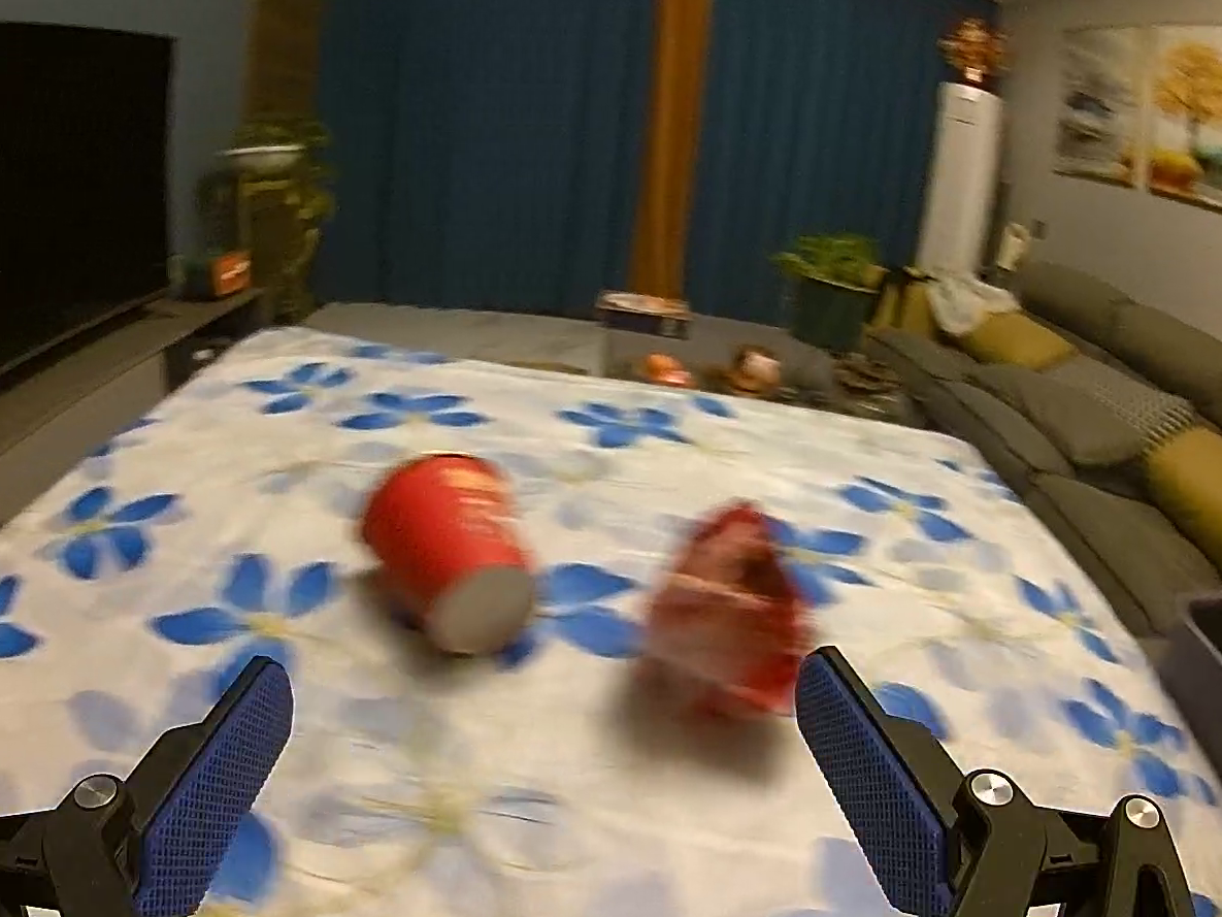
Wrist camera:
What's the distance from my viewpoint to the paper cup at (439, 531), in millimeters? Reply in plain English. In this image, the depth of the paper cup at (439, 531) is roughly 266mm.
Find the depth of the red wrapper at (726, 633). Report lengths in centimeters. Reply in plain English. From the lens, the red wrapper at (726, 633) is about 22.4cm away.
